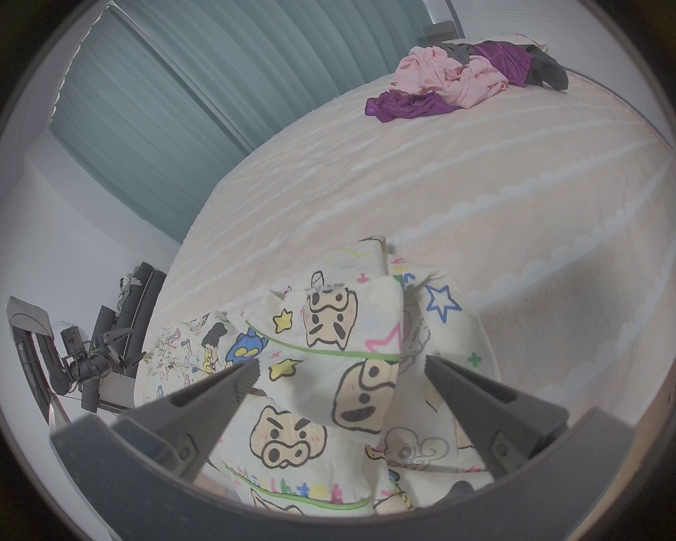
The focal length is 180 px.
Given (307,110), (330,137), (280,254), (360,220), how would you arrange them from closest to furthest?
(360,220), (280,254), (330,137), (307,110)

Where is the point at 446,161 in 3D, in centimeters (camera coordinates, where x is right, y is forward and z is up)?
(12.9, 17.5, 13.1)

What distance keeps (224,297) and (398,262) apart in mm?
269

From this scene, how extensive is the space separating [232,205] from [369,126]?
0.454 metres

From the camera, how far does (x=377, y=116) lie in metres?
0.301

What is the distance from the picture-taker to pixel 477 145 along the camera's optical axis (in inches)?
6.41

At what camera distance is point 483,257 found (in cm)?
11.4

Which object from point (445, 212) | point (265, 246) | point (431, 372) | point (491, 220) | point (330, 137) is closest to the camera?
point (431, 372)

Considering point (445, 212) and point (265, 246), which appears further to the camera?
point (265, 246)

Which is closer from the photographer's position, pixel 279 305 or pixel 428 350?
pixel 428 350

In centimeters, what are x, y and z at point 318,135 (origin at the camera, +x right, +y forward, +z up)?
(-5.6, 44.5, 39.2)

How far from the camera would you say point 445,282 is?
10.9 cm

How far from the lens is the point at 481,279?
0.109 meters

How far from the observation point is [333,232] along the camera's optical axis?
204 mm

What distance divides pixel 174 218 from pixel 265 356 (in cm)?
248.7

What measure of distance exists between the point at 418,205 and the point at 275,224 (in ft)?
0.717

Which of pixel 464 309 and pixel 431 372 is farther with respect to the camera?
pixel 464 309

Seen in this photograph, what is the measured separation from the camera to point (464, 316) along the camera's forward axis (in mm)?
98

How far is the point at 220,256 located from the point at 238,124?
4.649 ft

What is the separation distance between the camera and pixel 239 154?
1.288 meters

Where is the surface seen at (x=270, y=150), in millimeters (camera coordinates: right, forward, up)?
(-298, 682, 534)

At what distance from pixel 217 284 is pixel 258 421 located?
0.257 meters

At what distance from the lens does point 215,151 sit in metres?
1.213
